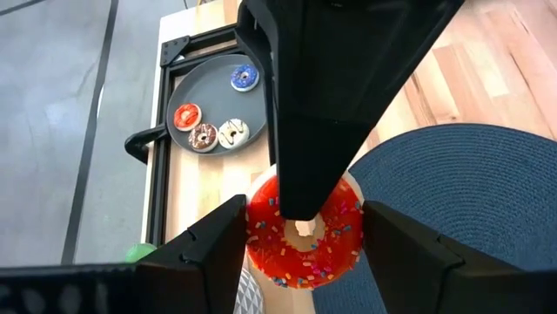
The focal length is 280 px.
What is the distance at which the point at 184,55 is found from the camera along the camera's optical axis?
552 millimetres

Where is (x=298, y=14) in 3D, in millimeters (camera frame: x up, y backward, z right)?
(34, -66, 4)

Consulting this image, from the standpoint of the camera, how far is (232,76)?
49.0 centimetres

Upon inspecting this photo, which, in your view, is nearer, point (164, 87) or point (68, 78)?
point (164, 87)

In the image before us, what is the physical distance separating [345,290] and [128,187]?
1.532m

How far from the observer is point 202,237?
0.069 metres

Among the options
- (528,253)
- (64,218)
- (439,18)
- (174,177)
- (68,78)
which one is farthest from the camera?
(68,78)

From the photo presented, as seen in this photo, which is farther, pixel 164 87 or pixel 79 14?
pixel 79 14

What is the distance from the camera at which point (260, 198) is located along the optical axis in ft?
0.319

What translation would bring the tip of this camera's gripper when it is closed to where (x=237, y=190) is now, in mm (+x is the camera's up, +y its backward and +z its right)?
(-27, -314, -75)

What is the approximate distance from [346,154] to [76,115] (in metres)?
2.311

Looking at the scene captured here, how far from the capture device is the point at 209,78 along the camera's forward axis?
514 millimetres

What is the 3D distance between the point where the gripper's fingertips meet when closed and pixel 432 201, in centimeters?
30.3

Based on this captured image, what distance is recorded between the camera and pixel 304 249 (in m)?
0.098

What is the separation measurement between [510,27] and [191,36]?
536 mm

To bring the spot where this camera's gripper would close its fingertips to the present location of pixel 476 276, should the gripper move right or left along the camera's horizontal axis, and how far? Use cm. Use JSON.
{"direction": "right", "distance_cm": 2.7}

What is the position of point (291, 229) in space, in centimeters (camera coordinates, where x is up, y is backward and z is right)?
(-2.4, -9.7, 0.4)

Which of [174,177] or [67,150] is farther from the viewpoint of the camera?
[67,150]

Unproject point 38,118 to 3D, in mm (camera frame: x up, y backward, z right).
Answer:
(294, -1970, -1710)

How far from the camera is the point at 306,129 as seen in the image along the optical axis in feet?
0.258

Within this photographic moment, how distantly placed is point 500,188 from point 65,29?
304.6 cm

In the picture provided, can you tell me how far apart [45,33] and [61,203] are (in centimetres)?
164.4

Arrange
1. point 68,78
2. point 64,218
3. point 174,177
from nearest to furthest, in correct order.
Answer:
point 174,177 < point 64,218 < point 68,78

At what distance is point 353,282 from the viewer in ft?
1.107

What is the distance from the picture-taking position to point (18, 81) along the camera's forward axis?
2.187m

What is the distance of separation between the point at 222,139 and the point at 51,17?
2991mm

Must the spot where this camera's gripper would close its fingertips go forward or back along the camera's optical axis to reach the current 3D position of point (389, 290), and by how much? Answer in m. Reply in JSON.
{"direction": "back", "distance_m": 0.026}
